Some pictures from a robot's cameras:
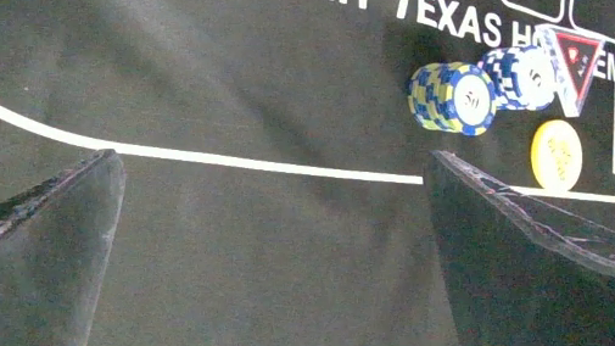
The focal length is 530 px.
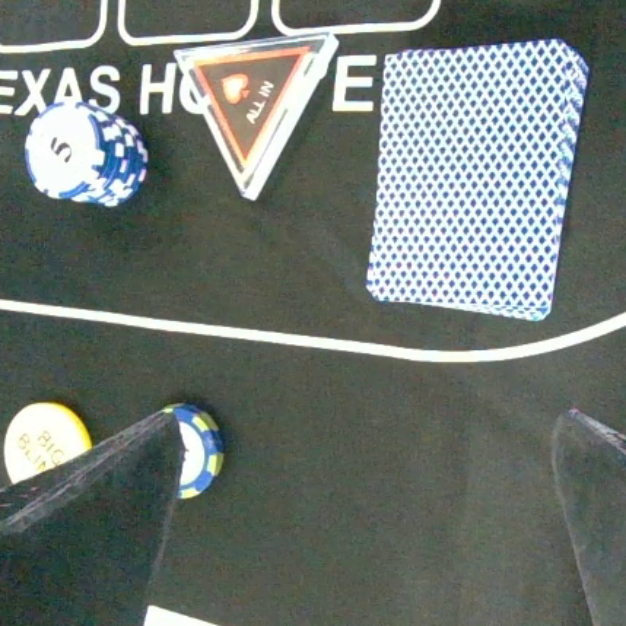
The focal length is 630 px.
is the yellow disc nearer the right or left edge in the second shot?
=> left
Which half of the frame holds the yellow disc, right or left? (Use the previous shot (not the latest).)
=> right
